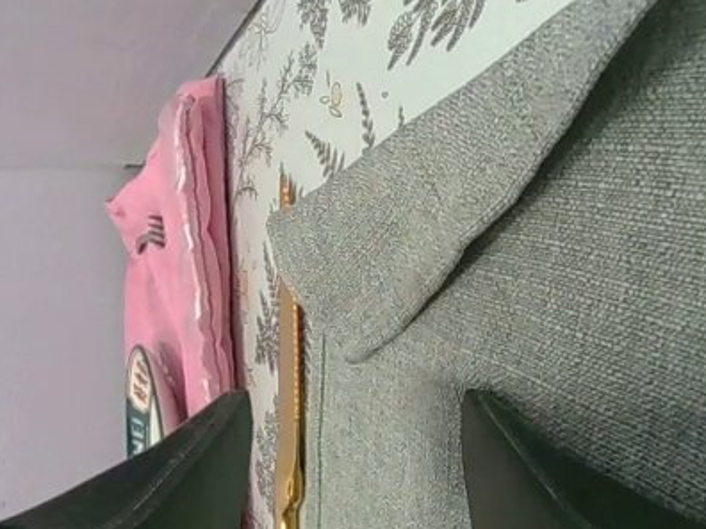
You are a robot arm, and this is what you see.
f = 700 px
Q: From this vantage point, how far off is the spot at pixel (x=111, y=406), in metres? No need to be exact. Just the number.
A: 0.71
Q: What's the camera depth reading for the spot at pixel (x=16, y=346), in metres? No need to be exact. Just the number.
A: 0.68
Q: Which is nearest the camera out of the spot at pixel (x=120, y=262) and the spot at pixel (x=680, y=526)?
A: spot at pixel (x=680, y=526)
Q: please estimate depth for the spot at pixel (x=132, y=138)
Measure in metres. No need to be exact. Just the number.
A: 0.58
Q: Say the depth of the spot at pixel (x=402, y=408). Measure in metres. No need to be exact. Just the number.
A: 0.18
